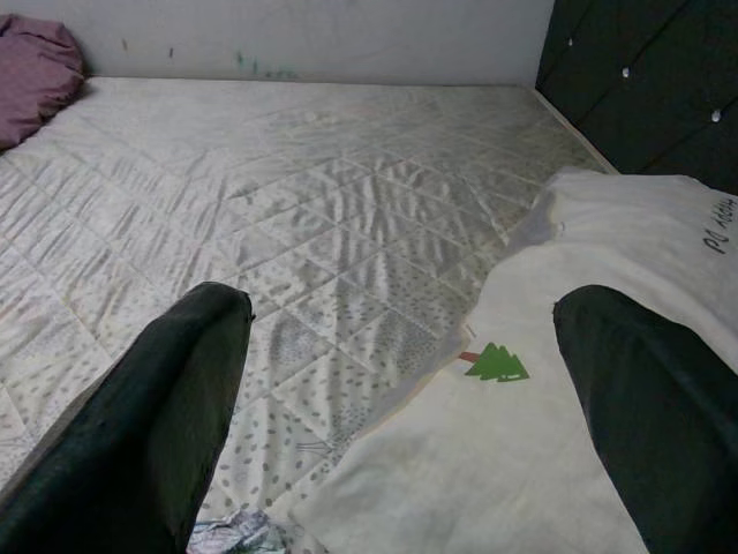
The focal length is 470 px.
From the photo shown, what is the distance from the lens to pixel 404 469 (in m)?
0.358

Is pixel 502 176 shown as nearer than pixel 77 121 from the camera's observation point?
Yes

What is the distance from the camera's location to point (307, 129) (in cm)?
102.8

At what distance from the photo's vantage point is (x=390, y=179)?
868 millimetres

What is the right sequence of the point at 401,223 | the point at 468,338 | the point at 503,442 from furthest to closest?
1. the point at 401,223
2. the point at 468,338
3. the point at 503,442

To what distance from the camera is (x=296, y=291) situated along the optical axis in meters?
0.622

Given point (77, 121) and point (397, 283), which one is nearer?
point (397, 283)

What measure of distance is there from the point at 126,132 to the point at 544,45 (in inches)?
40.91

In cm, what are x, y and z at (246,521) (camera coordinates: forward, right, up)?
(37.4, -9.7, -19.7)

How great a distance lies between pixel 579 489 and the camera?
308 millimetres

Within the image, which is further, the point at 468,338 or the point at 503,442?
the point at 468,338

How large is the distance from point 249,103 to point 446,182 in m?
0.565

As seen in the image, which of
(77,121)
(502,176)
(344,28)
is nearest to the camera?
(502,176)

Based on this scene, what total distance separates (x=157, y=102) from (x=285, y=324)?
0.825 m

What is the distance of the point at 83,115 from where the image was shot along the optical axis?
104.5 centimetres

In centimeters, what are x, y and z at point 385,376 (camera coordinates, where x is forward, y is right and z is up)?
(52.0, 2.0, -11.3)

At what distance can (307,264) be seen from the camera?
667mm

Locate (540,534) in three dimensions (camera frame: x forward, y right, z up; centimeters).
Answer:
(30.8, 11.3, -17.1)

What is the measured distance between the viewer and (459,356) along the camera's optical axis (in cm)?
39.4

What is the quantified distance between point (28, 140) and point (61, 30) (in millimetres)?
411

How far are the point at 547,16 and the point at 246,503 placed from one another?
4.195 feet

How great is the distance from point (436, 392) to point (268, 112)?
0.911 metres

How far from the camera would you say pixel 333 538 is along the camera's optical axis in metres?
0.371
